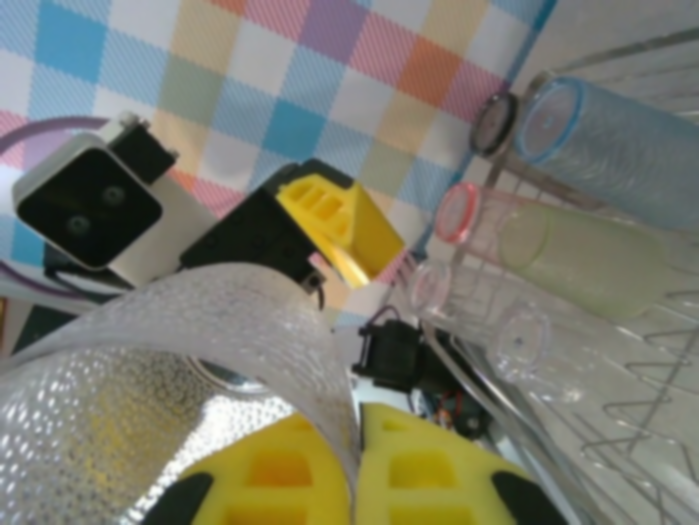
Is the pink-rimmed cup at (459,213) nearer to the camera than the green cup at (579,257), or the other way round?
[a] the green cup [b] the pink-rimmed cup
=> a
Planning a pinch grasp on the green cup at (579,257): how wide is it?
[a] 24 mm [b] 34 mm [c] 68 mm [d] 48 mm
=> c
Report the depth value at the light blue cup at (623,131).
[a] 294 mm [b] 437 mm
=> a
